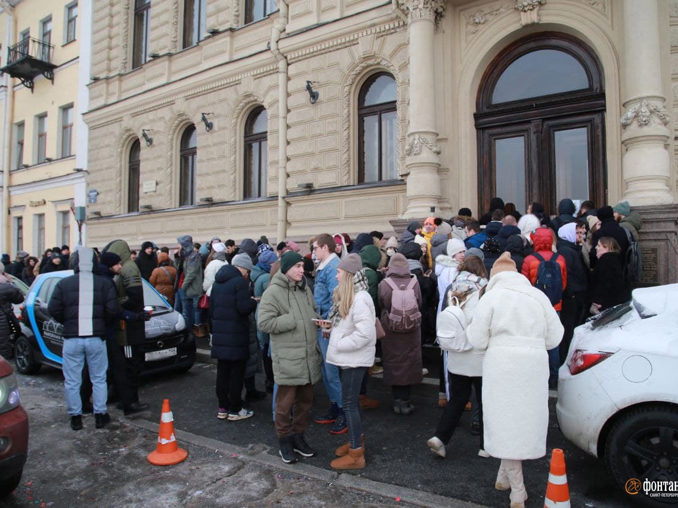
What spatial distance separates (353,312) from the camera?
4.41m

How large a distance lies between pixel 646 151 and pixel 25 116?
2458cm

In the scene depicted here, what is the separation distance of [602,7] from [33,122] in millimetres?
22572

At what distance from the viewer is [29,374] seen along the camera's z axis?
8.11m

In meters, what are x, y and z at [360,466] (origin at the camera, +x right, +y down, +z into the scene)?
(0.18, 1.81, 4.31)

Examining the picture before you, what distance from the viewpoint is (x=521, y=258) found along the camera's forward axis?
6.05m

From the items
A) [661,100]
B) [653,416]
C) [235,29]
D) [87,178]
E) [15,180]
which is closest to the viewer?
[653,416]

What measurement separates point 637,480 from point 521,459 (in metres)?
0.85

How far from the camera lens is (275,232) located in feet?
43.9

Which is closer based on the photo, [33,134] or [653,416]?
[653,416]

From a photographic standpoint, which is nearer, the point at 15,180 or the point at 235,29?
the point at 235,29

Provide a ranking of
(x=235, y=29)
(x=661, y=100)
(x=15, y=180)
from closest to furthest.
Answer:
(x=661, y=100) < (x=235, y=29) < (x=15, y=180)

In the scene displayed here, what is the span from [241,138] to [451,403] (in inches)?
471

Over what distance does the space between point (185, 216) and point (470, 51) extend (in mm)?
9537

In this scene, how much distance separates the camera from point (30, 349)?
8013 mm

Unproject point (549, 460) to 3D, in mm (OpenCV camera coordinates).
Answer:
(1855, 1819, 4479)

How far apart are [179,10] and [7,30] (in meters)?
13.3

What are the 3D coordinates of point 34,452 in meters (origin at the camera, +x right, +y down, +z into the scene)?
(-2.97, 1.94, 4.92)

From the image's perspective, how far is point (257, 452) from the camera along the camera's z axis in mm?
4765

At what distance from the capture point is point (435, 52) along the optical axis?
10.5m

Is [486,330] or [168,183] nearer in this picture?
[486,330]

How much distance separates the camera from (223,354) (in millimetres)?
5517

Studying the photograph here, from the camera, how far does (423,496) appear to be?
380 centimetres
